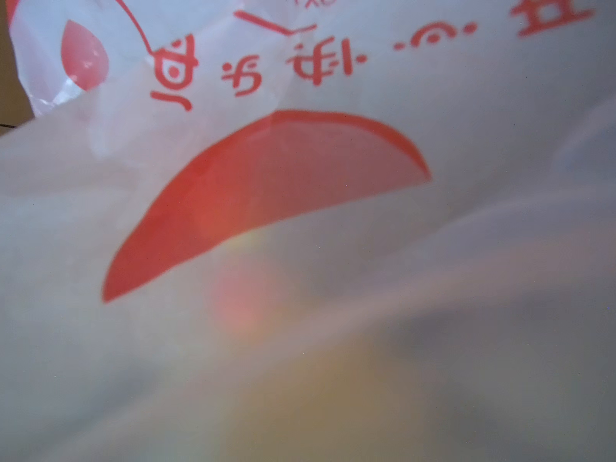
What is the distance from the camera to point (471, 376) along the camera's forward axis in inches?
4.28

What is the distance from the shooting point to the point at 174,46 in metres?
0.128

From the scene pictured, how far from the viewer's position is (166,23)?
129mm

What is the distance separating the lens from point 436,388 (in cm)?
8.9

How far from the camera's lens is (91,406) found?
128 mm

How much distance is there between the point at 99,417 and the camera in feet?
0.211

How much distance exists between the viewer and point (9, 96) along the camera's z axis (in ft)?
0.887

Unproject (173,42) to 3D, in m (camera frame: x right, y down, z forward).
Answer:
(-0.071, -0.093, 0.129)

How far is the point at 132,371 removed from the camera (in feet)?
0.426

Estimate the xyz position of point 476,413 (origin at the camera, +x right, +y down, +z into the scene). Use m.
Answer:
(0.044, 0.045, 0.072)

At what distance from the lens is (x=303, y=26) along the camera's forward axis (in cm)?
11.9

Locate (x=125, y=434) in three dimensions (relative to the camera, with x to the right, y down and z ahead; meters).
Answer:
(-0.057, 0.059, 0.079)
